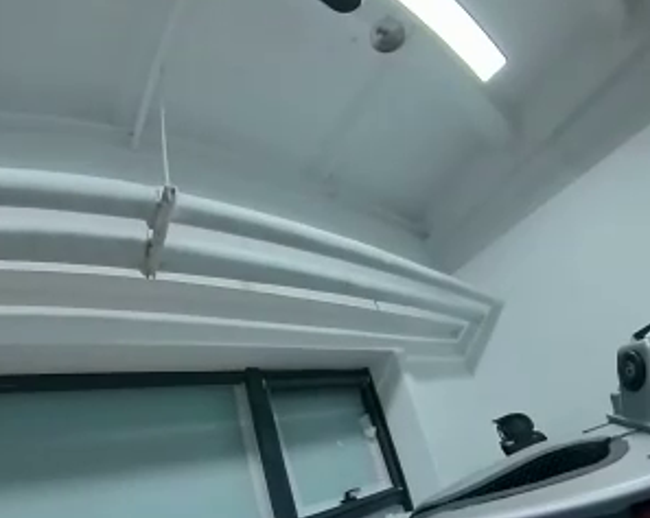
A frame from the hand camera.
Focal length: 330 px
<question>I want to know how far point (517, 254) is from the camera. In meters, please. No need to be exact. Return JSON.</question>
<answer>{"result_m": 2.60}</answer>
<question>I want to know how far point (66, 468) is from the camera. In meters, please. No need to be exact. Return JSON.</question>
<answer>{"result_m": 0.95}</answer>
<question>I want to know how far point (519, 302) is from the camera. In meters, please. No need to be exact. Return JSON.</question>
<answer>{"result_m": 2.48}</answer>
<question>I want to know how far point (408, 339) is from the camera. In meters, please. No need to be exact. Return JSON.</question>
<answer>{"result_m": 2.35}</answer>
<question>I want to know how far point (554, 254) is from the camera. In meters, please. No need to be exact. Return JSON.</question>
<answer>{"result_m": 2.38}</answer>
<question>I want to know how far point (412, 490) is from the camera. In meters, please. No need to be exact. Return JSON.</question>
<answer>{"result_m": 1.70}</answer>
